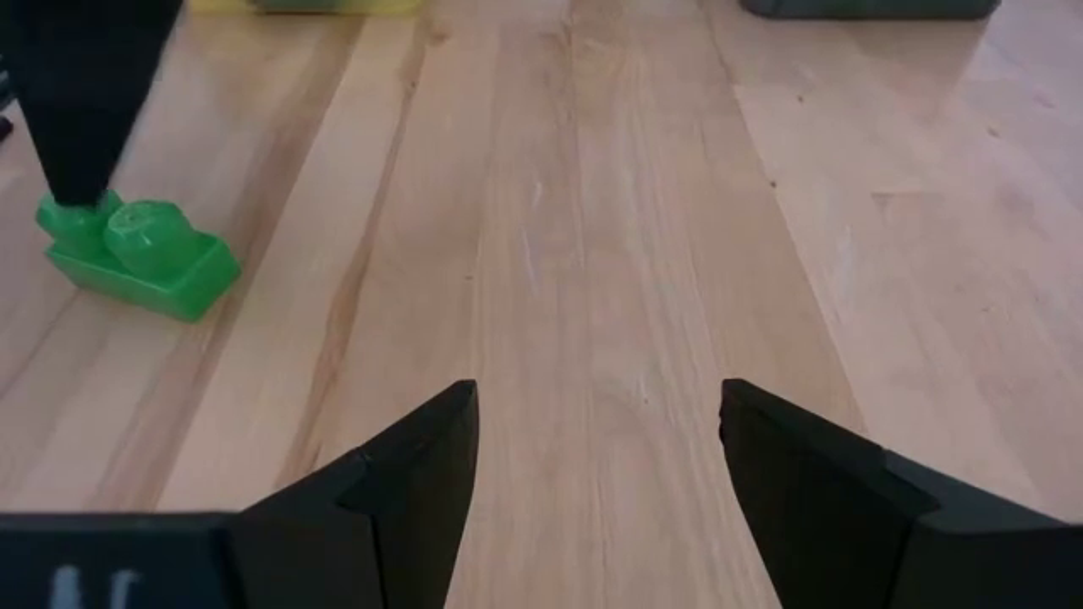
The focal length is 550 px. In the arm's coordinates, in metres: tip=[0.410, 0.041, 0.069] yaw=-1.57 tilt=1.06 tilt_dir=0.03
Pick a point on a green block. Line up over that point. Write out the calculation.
Green block: at (129, 251)
Spot straight below the gripper: (588, 526)
Offset right in the picture ≈ -0.160 m
Offset up in the picture ≈ 0.083 m
Picture right, in the arm's axes = (cos(yaw), sin(yaw)) = (cos(-1.57), sin(-1.57)) = (0.001, -1.000)
Picture up, in the arm's axes = (-sin(yaw), cos(yaw)) = (1.000, 0.001)
Move = offset right * picture right + offset up * picture up = -0.160 * (0.001, -1.000) + 0.083 * (1.000, 0.001) = (0.083, 0.160) m
Target = tip + move = (0.410, 0.041) + (0.083, 0.160) = (0.493, 0.201) m
Distance to move = sqrt(0.083^2 + 0.160^2) = 0.180 m
Lined up already (within 0.02 m)? 0.180 >= 0.02, so no
